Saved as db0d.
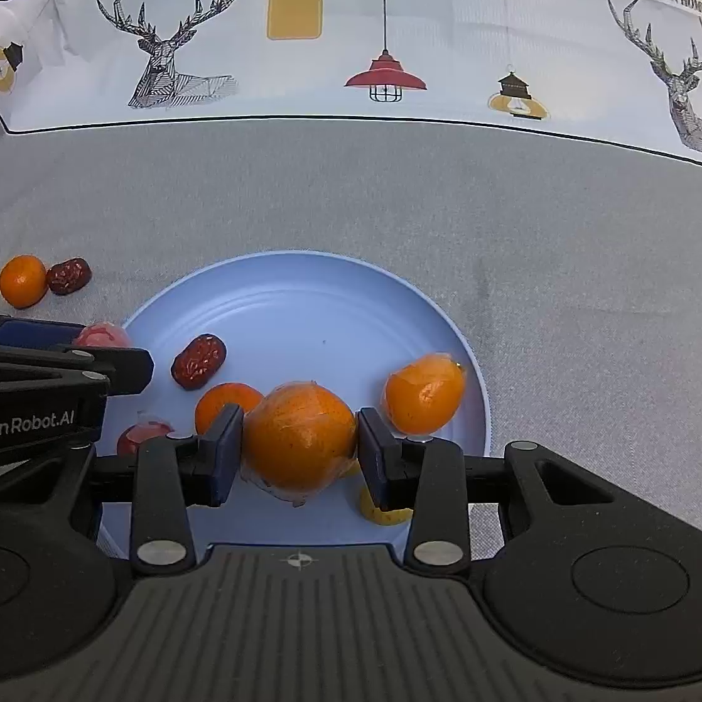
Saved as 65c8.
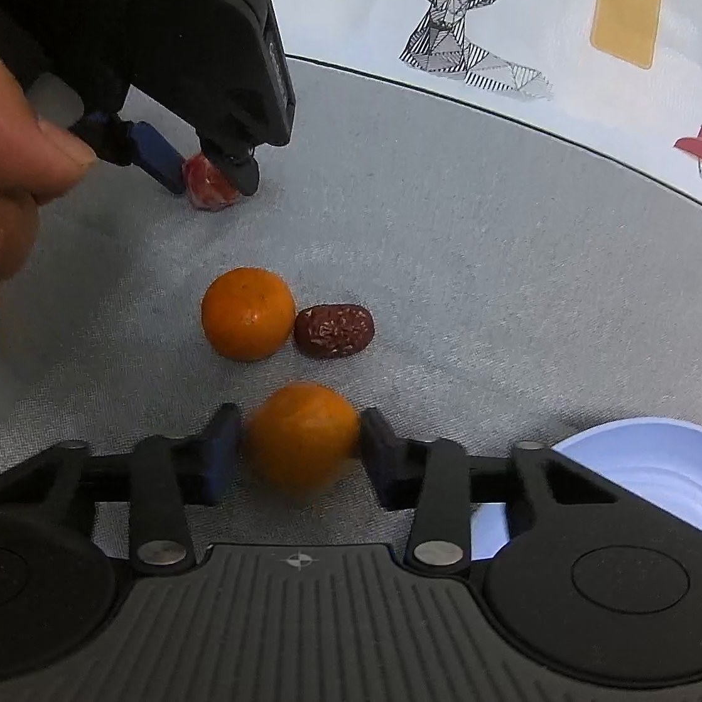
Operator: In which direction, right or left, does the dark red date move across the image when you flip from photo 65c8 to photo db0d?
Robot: left
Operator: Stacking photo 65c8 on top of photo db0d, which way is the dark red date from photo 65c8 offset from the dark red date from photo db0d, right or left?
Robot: right
